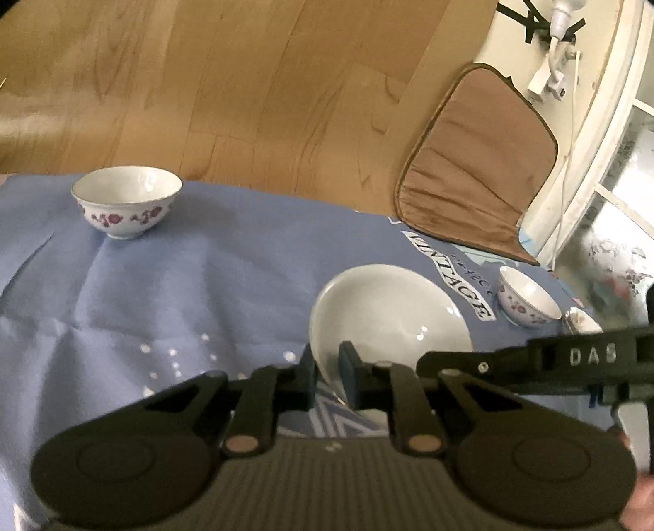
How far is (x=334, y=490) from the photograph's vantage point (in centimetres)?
4.5

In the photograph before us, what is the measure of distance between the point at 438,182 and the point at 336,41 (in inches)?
10.97

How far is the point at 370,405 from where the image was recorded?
93mm

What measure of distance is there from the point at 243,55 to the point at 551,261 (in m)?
0.806

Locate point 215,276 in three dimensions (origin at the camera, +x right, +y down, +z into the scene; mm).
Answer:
(-76, 7, 201)

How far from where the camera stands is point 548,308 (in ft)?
0.927

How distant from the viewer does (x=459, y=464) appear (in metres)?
0.049

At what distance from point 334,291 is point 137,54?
36.6 cm

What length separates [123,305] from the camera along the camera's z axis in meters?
0.151

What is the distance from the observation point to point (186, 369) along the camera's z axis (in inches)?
5.33

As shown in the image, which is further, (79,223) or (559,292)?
(559,292)

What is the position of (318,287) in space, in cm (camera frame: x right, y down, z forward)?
(-0.6, 1.7, 23.3)

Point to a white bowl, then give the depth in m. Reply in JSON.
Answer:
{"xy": [392, 314], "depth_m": 0.165}

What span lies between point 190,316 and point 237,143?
27.6cm

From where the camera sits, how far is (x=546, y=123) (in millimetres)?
454

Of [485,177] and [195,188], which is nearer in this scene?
[195,188]

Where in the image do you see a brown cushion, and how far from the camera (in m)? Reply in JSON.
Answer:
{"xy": [475, 161], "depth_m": 0.471}

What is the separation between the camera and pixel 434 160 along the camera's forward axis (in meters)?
0.455

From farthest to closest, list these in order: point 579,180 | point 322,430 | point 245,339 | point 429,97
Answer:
point 579,180 > point 429,97 > point 245,339 > point 322,430
